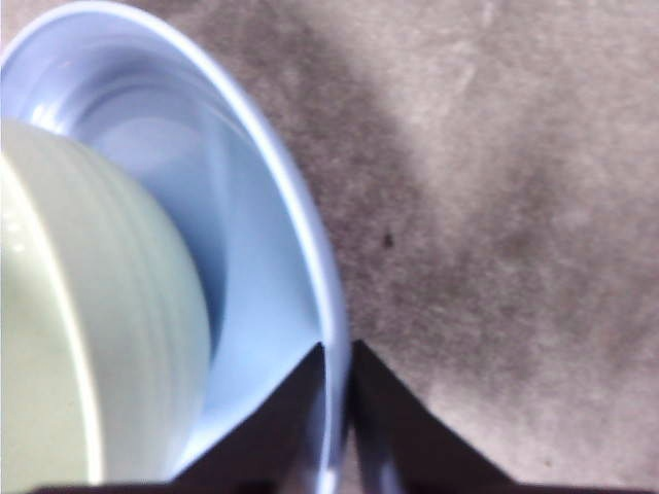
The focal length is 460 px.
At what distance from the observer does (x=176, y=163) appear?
15.4 centimetres

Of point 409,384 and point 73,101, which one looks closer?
point 409,384

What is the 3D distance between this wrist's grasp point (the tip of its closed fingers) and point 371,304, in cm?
1.6

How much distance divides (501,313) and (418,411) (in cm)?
3.6

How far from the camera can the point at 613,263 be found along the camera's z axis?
0.095 m

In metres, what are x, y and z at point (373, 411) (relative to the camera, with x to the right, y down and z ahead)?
(0.007, 0.031, 0.088)

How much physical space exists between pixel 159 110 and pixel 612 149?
0.131 metres

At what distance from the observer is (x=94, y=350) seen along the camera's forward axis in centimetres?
9.5

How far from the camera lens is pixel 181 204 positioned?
15.5 cm

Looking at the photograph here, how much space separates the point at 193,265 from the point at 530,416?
0.101 m

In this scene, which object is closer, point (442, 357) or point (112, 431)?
point (112, 431)

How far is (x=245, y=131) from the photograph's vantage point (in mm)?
132

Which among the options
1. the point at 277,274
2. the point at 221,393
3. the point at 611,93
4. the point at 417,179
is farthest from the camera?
the point at 221,393

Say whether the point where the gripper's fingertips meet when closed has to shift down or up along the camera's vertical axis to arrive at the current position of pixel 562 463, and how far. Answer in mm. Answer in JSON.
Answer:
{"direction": "down", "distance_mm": 20}

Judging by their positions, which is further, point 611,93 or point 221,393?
point 221,393

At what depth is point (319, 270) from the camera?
4.22 inches

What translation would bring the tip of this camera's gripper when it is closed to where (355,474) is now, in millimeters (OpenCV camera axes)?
(4, 39, 16)

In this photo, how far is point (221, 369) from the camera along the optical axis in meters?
0.155

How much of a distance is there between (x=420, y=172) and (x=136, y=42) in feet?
0.312

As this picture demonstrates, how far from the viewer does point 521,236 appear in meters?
0.104

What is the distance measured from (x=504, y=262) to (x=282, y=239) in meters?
0.060

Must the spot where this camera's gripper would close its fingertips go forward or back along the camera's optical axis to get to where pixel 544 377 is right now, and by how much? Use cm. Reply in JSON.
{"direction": "back", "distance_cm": 1.7}

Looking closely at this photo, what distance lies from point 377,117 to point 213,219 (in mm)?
63

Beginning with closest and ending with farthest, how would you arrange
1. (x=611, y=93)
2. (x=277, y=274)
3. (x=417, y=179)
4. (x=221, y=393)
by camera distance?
1. (x=611, y=93)
2. (x=417, y=179)
3. (x=277, y=274)
4. (x=221, y=393)

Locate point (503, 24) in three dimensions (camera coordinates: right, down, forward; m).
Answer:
(0.035, -0.047, 0.099)

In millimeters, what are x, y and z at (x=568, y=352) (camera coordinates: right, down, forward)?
(51, 23, 102)

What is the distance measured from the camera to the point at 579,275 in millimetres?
99
